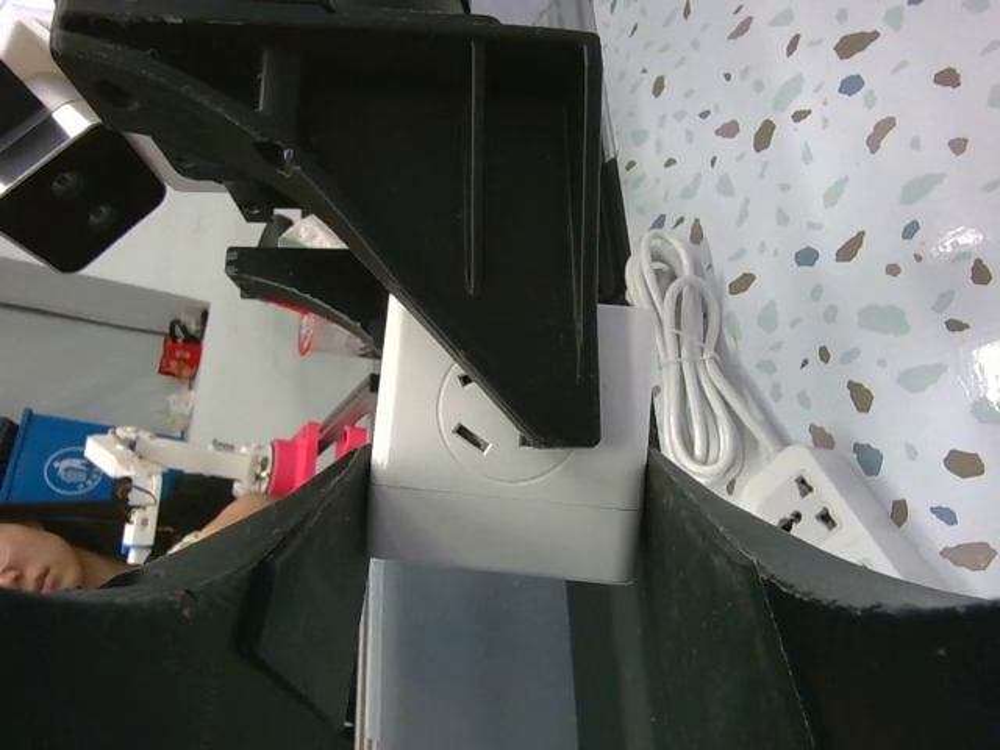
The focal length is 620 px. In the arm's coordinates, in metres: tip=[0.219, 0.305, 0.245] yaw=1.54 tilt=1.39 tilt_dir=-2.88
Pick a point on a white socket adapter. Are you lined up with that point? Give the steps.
White socket adapter: at (466, 496)
Going straight down, the gripper lands at: (958, 523)
Offset right in the image ≈ 0.012 m (as if seen from straight overhead; perspective puts the point's pixel left of the landing spot)
Offset up in the image ≈ -0.013 m (as if seen from straight overhead; perspective puts the point's pixel above the landing spot)
Image right, in the arm's axes = (cos(yaw), sin(yaw)) = (cos(1.54), sin(1.54)) = (0.031, 1.000)
Image up, in the arm's axes = (-sin(yaw), cos(yaw)) = (-1.000, 0.031)
Move = offset right × image right + offset up × image up = 0.012 × (0.031, 1.000) + (-0.013) × (-1.000, 0.031) = (0.013, 0.012) m
Goal = tip + move = (0.219, 0.305) + (0.013, 0.012) = (0.232, 0.317) m
Length of the move = √(0.013² + 0.012²) = 0.018 m
Lined up (within 0.02 m)? 0.018 < 0.02, so yes
